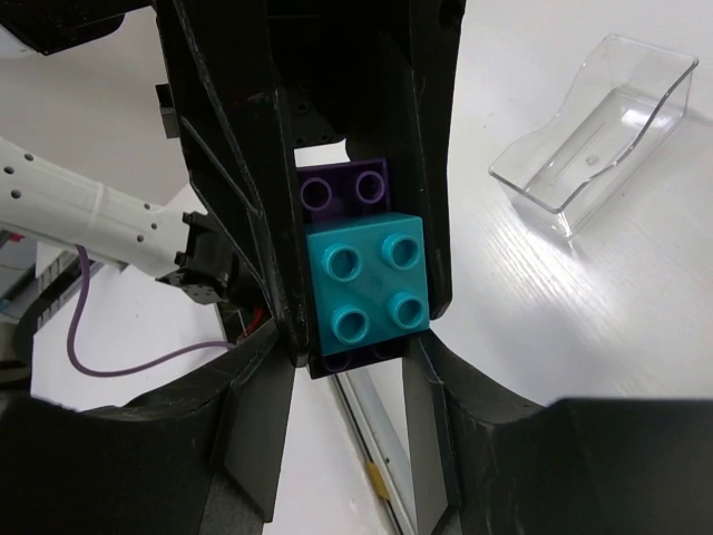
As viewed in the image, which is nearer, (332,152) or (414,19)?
(414,19)

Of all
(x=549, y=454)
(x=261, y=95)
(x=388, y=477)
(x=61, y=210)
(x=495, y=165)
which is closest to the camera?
(x=549, y=454)

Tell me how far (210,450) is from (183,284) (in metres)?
0.436

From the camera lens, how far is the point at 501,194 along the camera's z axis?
1.480 ft

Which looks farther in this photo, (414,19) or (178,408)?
(414,19)

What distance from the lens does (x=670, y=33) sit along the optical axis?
416 millimetres

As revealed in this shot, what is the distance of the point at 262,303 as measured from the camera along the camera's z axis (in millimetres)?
557

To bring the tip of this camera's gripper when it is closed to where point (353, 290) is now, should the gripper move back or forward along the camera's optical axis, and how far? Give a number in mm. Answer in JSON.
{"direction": "back", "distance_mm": 38}

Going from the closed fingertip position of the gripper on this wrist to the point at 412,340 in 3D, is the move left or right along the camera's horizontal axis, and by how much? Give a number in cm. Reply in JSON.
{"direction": "right", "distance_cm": 1.8}

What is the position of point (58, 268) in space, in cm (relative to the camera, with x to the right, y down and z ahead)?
(-66.8, 0.8, 93.8)

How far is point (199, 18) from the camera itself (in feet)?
0.291

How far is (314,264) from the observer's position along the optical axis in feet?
0.354

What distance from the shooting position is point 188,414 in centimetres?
6.4

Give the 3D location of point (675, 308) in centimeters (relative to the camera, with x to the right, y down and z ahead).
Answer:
(24.3, 3.4, 33.9)

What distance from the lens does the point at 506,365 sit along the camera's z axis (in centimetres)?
39.0

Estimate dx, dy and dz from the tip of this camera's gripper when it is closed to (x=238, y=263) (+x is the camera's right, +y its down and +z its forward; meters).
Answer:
(-0.147, -0.020, 0.375)

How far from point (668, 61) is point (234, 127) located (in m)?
0.470

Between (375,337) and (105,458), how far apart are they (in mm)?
77

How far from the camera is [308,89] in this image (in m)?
0.142

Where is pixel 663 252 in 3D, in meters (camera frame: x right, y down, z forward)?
(0.245, -0.010, 0.357)

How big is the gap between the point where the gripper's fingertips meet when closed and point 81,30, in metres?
0.173

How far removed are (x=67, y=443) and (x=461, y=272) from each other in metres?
0.424

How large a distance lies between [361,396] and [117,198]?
1.008 feet

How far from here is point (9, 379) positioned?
4.115ft

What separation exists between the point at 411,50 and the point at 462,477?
9.7 cm

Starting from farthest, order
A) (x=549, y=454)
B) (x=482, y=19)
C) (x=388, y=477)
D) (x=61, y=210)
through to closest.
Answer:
(x=482, y=19)
(x=388, y=477)
(x=61, y=210)
(x=549, y=454)

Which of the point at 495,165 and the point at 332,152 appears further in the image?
the point at 332,152
